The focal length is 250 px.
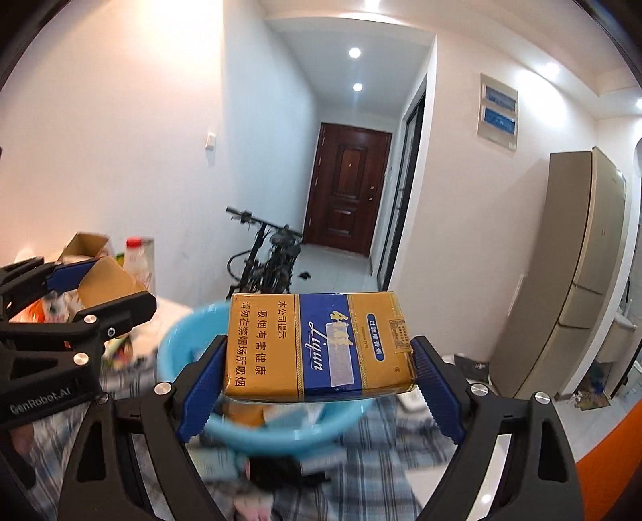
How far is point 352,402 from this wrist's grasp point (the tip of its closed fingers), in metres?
0.17

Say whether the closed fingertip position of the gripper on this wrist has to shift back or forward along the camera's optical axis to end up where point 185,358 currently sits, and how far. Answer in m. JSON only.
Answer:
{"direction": "forward", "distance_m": 0.179}

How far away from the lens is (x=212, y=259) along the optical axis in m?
1.58

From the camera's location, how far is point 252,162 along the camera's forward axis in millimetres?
1794

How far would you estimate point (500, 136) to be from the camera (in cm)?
107.4

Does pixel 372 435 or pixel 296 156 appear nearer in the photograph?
pixel 372 435

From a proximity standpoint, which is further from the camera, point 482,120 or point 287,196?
point 287,196

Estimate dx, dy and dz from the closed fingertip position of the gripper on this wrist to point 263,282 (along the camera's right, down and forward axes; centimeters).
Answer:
(-44.8, 5.8, 173.7)

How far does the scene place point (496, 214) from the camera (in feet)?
4.06

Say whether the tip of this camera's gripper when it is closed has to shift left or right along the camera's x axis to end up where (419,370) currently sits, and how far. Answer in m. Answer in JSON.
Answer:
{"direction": "right", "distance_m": 0.042}

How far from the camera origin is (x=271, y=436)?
183mm

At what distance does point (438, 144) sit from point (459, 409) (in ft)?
5.02

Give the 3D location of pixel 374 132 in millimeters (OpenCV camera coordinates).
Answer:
(855, -2216, 3455)

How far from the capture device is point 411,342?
106 millimetres

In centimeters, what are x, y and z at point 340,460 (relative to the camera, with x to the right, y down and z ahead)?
(2.5, 24.0, 24.1)

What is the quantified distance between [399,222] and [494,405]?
253.1 centimetres

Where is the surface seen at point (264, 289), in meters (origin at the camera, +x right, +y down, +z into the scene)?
(-0.444, 0.149, 1.893)

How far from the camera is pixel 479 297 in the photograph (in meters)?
1.42

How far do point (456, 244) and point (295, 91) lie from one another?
7.324 ft

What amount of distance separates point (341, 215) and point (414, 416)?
12.410ft

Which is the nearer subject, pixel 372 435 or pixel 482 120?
pixel 372 435

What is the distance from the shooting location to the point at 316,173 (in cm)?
382.6

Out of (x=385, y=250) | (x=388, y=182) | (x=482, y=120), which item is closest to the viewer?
(x=482, y=120)

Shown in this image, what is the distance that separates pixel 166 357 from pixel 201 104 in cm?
131.4

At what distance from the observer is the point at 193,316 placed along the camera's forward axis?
13.76 inches

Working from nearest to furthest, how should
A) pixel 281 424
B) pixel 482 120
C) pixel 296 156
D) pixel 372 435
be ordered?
1. pixel 281 424
2. pixel 372 435
3. pixel 482 120
4. pixel 296 156

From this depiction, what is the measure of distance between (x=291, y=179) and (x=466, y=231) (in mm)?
2197
